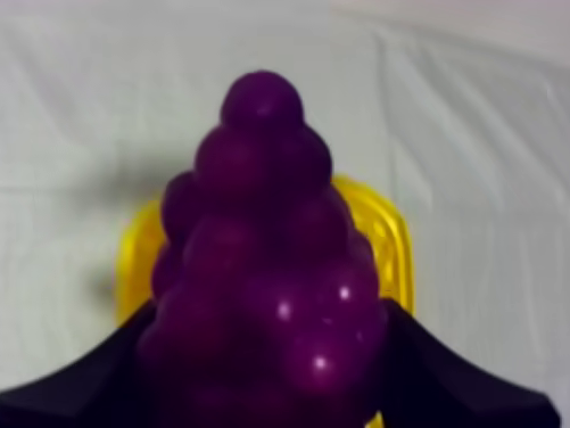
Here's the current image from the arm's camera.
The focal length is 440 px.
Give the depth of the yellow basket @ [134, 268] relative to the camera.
~0.223 m
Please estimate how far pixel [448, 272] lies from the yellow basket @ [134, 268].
~0.283 m
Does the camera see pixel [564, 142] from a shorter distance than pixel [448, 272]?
nope
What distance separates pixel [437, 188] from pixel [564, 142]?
~0.216 m
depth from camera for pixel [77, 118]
~0.330 m
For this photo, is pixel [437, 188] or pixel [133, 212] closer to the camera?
pixel [133, 212]
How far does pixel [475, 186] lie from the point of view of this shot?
~0.409 m
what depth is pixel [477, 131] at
~0.421 m
